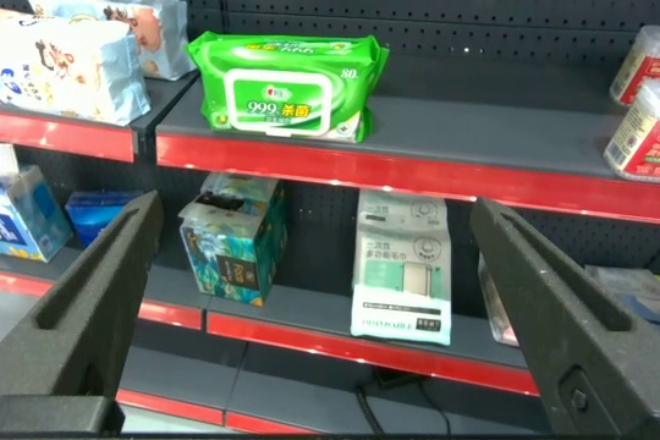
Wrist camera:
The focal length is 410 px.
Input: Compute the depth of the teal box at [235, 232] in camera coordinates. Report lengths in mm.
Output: approx. 632 millimetres
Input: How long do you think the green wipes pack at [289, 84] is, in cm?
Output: approx. 17.9 centimetres
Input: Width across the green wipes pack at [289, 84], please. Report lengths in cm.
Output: approx. 10.6 centimetres
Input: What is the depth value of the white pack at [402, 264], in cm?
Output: approx. 71.1 centimetres
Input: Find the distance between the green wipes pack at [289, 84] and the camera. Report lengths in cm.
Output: approx. 41.5 centimetres
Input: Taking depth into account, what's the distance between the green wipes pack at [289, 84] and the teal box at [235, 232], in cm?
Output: approx. 28.1 centimetres
